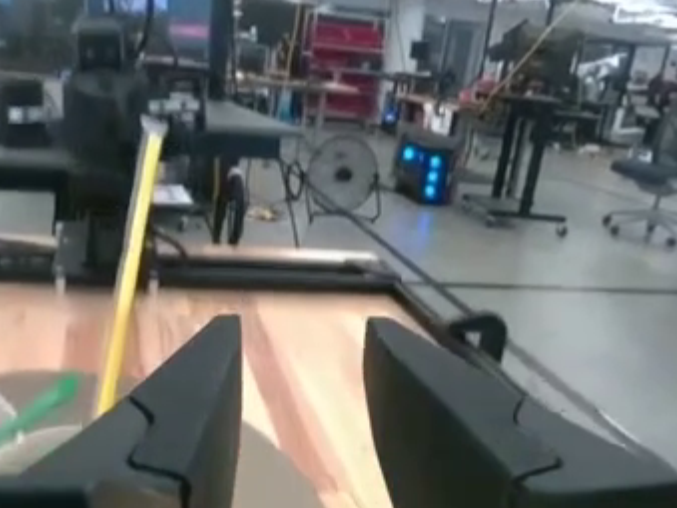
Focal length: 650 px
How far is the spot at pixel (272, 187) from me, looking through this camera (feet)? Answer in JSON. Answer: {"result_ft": 13.2}
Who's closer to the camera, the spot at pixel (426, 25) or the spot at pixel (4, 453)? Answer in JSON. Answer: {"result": "spot at pixel (4, 453)"}
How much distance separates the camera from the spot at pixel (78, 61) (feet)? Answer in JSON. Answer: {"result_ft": 1.8}
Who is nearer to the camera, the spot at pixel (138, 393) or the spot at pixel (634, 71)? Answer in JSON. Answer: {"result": "spot at pixel (138, 393)"}
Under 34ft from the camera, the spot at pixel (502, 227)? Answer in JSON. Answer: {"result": true}
